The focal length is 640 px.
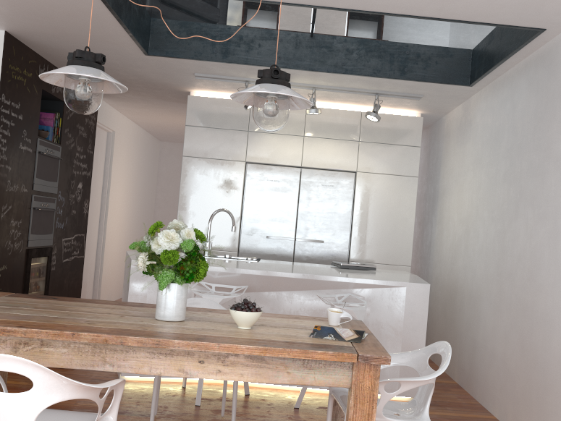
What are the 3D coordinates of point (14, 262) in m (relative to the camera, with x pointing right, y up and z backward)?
(-2.24, -0.44, -5.53)

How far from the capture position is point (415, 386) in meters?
2.73

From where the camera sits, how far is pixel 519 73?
450 centimetres

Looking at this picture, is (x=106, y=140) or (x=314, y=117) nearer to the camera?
(x=314, y=117)

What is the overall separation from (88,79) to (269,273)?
214cm

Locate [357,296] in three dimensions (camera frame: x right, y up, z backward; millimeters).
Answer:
(538, -607, -4470)

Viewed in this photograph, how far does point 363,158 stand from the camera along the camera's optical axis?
256 inches

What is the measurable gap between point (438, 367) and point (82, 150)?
4335 mm

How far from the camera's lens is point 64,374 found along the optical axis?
185 inches

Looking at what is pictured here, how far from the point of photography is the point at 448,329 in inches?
228

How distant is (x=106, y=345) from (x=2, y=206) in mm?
3233

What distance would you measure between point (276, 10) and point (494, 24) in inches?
67.8

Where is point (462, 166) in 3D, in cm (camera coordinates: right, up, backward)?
(166, 40, -580)

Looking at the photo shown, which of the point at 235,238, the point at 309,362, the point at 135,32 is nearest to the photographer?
the point at 309,362

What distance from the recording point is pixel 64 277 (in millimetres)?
6828

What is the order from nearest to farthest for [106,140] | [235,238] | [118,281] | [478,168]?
[478,168], [235,238], [106,140], [118,281]

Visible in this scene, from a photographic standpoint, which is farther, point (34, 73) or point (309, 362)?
point (34, 73)

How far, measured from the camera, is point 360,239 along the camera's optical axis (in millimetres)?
6477

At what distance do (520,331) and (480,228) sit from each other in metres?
1.23

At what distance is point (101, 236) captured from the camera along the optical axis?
8246 millimetres

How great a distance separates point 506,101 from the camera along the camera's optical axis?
4724 millimetres

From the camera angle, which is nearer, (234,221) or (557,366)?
(557,366)

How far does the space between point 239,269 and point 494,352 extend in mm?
1910
